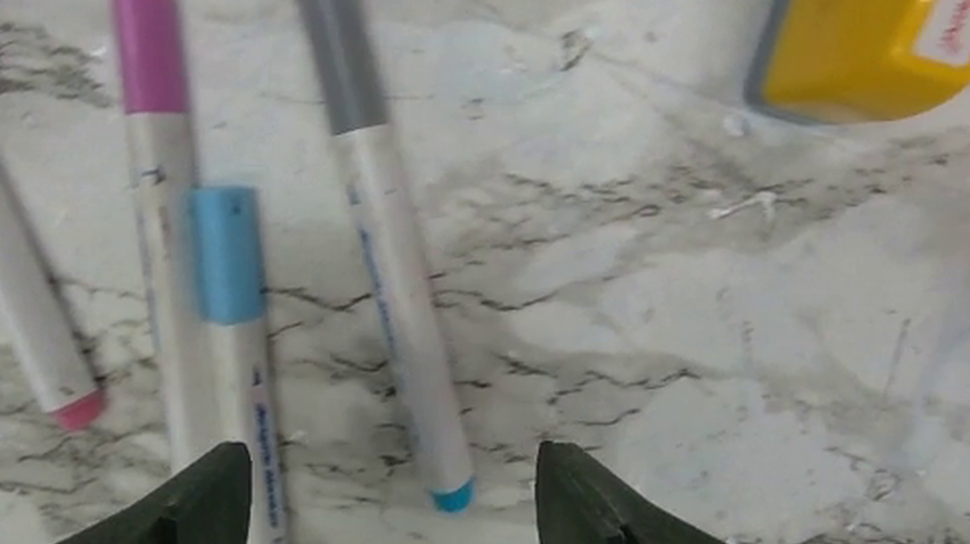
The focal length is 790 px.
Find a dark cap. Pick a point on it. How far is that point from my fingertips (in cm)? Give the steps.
Where the fingertips would meet: at (393, 457), depth ≈ 14.9 cm
Dark cap: at (330, 4), depth ≈ 16.4 cm
Forward = object depth − fingertip depth = 16.4 − 14.9 = 1.5 cm
Right of the fingertips ≈ -1.4 cm
Down from the fingertips ≈ -9.3 cm
Straight-line distance = √(forward² + right² + down²) = √(1.5² + (-1.4)² + (-9.3)²) = 9.5 cm
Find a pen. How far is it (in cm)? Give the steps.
Position in the image: (370, 163)
Edges: (364, 252), (418, 239)
Size in pixels = √((418 − 364)² + (252 − 239)²) = 56 px
Physical size ≈ 1.3 cm
Depth = focal length × physical size / size in pixels = 790 × 1.3 / 56 = 18.3 cm
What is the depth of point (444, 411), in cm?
18.8
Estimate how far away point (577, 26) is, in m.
0.17
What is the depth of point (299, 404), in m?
0.19
